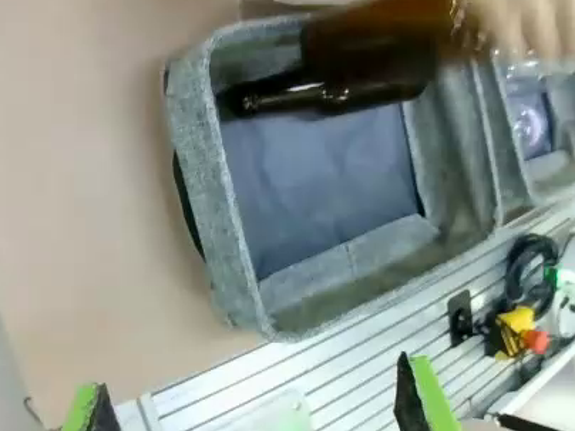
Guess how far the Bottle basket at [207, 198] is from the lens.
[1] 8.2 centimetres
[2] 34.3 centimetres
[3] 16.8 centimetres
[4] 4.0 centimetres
[2] 34.3 centimetres
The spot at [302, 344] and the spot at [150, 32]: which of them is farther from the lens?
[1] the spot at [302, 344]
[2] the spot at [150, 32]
[1] the spot at [302, 344]
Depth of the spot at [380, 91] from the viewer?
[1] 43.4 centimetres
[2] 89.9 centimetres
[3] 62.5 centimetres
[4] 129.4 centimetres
[1] 43.4 centimetres
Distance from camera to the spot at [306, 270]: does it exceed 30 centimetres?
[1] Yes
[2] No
[1] Yes
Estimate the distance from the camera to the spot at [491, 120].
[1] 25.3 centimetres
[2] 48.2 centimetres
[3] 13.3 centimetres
[2] 48.2 centimetres
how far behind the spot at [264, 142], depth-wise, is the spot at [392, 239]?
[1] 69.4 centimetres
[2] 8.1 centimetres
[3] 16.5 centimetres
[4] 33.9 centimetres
[2] 8.1 centimetres
